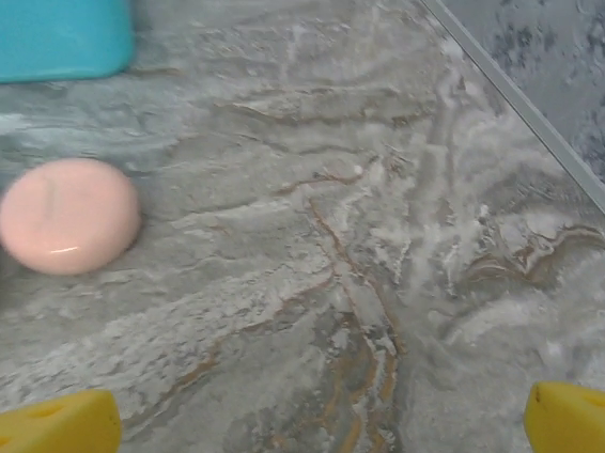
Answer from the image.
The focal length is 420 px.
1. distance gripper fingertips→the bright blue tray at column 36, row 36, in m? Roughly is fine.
About 0.20 meters.
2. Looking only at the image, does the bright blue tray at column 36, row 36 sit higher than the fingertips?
Yes.
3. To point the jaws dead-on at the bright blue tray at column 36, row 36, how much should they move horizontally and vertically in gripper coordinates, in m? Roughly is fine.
Left 0.13 meters and up 0.08 meters.
